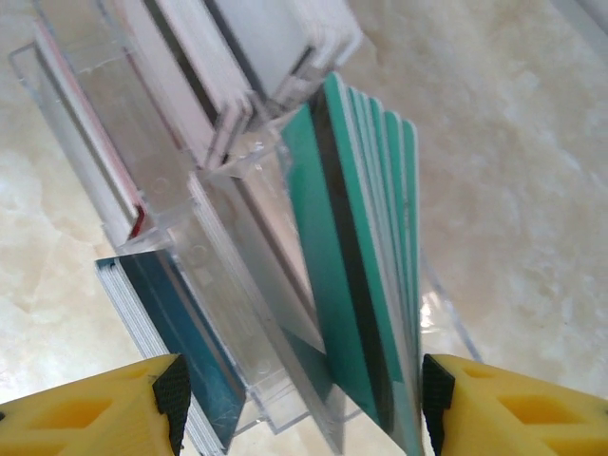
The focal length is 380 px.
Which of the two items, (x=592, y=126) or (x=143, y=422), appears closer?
(x=143, y=422)

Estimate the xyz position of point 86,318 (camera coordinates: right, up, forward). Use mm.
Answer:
(-111, -44, 189)

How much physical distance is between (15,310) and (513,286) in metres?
0.274

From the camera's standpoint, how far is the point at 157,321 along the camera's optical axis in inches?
5.75

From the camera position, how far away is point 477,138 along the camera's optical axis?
0.752 ft

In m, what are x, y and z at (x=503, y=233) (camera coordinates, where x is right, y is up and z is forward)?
(0.122, -0.001, 0.227)

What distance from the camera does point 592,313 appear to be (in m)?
0.232

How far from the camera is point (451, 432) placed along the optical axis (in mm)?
77

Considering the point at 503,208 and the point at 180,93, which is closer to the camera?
the point at 180,93

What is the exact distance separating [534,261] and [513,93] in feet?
0.351

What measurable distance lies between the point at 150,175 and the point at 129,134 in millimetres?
19

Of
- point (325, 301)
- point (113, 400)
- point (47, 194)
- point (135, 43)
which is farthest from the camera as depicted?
point (47, 194)

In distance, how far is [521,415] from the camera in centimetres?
7.0

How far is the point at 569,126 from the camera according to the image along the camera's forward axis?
24.0 cm

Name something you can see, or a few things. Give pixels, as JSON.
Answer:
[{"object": "clear tray", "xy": [214, 275]}]

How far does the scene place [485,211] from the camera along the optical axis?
0.226 metres

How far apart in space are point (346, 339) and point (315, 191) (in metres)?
0.044

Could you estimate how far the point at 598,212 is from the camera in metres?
0.238
